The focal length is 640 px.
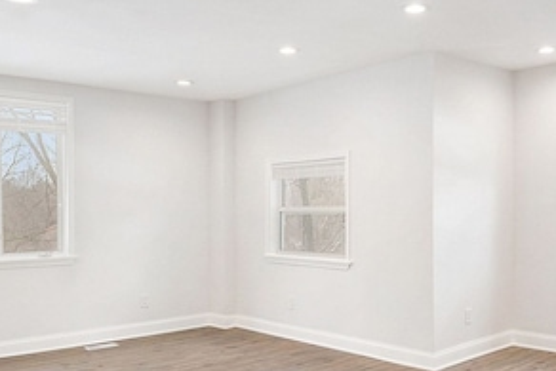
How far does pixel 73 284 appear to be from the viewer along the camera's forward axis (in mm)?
6689

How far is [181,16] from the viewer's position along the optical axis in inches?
172

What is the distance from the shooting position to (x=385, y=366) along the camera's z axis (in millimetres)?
5187

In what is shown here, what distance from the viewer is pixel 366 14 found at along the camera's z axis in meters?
4.19

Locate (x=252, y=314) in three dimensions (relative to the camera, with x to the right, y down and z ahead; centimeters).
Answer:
(-25, 144, 714)

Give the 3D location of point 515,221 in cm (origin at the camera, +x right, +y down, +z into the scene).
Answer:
(223, 34, 570)

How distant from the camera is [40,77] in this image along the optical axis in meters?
6.48

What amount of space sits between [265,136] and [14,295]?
2.85m

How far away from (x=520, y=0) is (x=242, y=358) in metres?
3.79

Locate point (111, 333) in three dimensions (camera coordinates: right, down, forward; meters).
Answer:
(-1.66, 1.53, 6.86)

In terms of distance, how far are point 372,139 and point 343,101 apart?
1.78ft

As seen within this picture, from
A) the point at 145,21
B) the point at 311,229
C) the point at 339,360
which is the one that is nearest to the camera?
the point at 145,21

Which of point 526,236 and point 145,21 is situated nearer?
point 145,21

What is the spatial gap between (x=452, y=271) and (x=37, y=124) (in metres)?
4.22

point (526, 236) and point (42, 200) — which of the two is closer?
point (526, 236)

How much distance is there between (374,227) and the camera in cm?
563

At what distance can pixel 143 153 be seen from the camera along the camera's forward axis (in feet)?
23.6

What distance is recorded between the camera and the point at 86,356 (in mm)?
6133

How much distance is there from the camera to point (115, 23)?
4.61 m

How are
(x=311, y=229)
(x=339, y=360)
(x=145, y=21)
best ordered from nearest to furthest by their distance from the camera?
1. (x=145, y=21)
2. (x=339, y=360)
3. (x=311, y=229)

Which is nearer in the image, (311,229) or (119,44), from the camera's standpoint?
(119,44)

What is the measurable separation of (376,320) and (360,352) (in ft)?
1.12

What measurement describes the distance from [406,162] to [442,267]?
0.94 m
